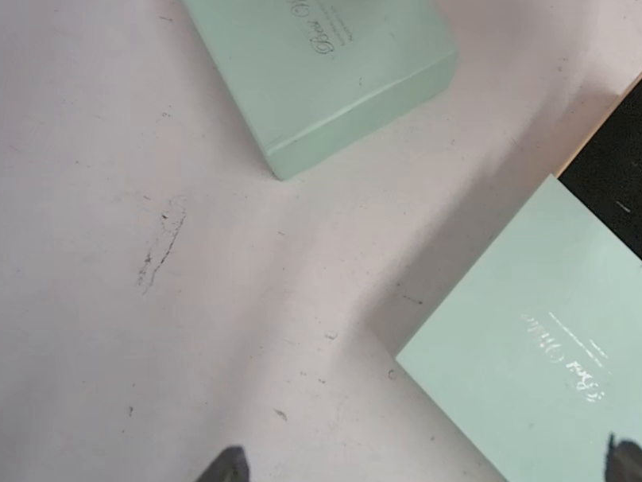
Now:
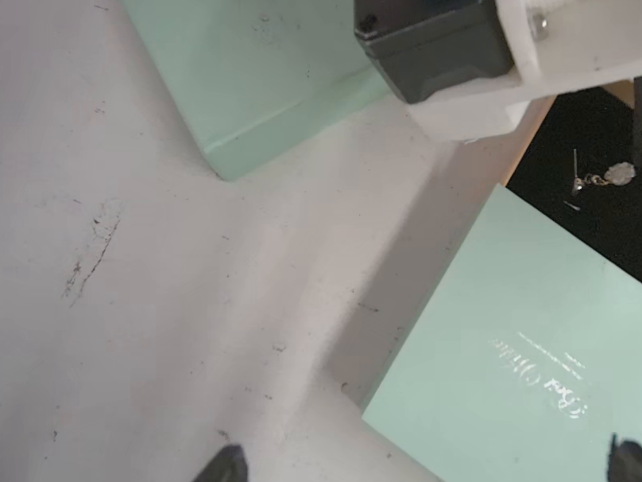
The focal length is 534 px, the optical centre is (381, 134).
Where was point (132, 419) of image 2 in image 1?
[198, 397]
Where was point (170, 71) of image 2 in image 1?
[234, 79]
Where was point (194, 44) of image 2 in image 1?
[255, 54]
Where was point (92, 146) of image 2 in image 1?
[158, 147]
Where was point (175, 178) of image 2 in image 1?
[234, 177]
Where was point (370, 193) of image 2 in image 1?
[414, 193]
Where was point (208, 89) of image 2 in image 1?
[269, 95]
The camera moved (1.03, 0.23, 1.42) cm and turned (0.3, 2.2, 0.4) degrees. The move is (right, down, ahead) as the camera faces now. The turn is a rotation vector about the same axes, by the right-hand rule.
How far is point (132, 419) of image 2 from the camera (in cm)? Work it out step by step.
Same point in image 1: (198, 397)
Lens distortion: small, but non-square pixels can throw off triangulation
Estimated depth ~ 19.1 cm
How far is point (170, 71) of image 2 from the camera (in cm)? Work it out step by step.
Same point in image 1: (234, 79)
Lens distortion: small
Without the rotation = (234, 79) rotated by (-0.3, -2.2, -0.4) degrees = (211, 82)
Disparity in x = 211 - 170 = 41 px
Pixels from centre = 211 - 381 = -170 px
Depth = (focal length * move right - pixels from centre * move ahead) / disparity = (534 * 1.03 - (-170) * 1.42) / 41 = (550.02 - (-241.4)) / 41 = 791.42 / 41 = 19.3 cm
